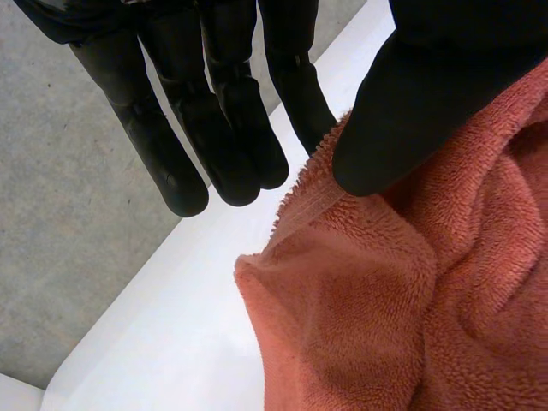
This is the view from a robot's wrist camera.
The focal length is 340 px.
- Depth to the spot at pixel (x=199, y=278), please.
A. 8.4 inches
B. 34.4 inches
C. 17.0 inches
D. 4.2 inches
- C. 17.0 inches
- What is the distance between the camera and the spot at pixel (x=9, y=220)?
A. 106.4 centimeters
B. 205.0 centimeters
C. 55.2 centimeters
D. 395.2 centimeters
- C. 55.2 centimeters
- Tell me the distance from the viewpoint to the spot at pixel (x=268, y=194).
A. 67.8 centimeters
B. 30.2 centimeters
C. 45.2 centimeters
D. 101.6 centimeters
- C. 45.2 centimeters
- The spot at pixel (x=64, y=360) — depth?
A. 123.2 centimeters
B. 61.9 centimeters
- B. 61.9 centimeters
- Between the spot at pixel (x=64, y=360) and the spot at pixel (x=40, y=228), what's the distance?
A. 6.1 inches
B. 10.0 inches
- B. 10.0 inches
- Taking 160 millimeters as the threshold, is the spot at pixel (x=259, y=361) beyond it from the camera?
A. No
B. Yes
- B. Yes
